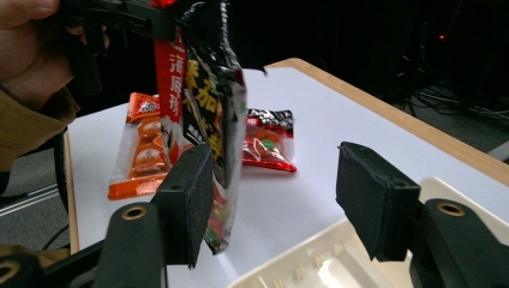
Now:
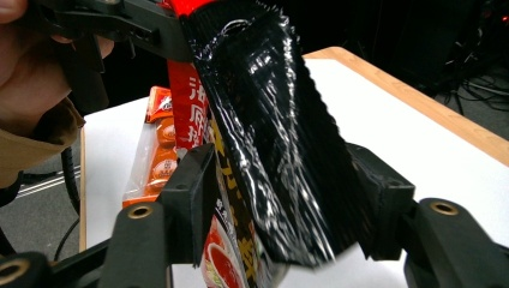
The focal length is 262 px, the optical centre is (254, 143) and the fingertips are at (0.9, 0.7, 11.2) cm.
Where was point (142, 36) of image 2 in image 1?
[138, 24]
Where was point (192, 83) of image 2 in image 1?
[172, 58]
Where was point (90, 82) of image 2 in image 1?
[89, 72]
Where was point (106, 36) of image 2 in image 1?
[110, 28]
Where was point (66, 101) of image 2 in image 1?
[65, 90]
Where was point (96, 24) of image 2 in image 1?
[105, 17]
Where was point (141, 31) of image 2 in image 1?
[137, 21]
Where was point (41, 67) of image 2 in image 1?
[53, 57]
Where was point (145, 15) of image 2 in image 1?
[140, 10]
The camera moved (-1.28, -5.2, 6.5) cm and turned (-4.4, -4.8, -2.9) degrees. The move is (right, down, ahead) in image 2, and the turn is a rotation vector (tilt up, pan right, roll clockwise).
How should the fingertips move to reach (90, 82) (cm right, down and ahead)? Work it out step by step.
Match in image 1: (89, 72)
Lens distortion: small
With the camera's turn undone = (89, 72) rotated by (4.4, 4.8, 2.9) degrees = (119, 46)
Disparity in y = 46 − 82 = -36 px
Pixels from centre = 46 − 143 = -97 px
Depth = (focal length × move down − pixels from centre × move ahead) / disparity = (262 × (-5.2) − (-97) × 6.5) / (-36) = (-1362.4 − (-630.5)) / (-36) = -731.9 / (-36) = 20.3 cm
Right of the camera = (x − centre x) × depth / focal length = (90 − 254) × 20.3 / 262 = -12.7 cm
Down from the camera = (y − centre y) × depth / focal length = (82 − 143) × 20.3 / 262 = -4.7 cm
From the fingertips = (right, down, depth) − fingertips = (-12.7, -4.7, 20.3) − (0.9, 0.7, 11.2) = (-13.6, -5.4, 9.1) cm
Would the fingertips close on that exact spot? no
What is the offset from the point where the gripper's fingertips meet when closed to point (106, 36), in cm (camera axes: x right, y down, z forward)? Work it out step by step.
Match in image 1: (110, 28)
Lens distortion: small
With the camera's turn undone = (110, 28) rotated by (4.4, 4.8, 2.9) degrees = (139, 2)
Disparity in y = 2 − 36 = -34 px
Pixels from centre = 2 − 143 = -141 px
Depth = (focal length × move down − pixels from centre × move ahead) / disparity = (262 × (-5.2) − (-141) × 6.5) / (-34) = (-1362.4 − (-916.5)) / (-34) = -445.9 / (-34) = 13.1 cm
Right of the camera = (x − centre x) × depth / focal length = (106 − 254) × 13.1 / 262 = -7.4 cm
Down from the camera = (y − centre y) × depth / focal length = (36 − 143) × 13.1 / 262 = -5.4 cm
From the fingertips = (right, down, depth) − fingertips = (-7.4, -5.4, 13.1) − (0.9, 0.7, 11.2) = (-8.3, -6.1, 1.9) cm
Would the fingertips close on that exact spot? no
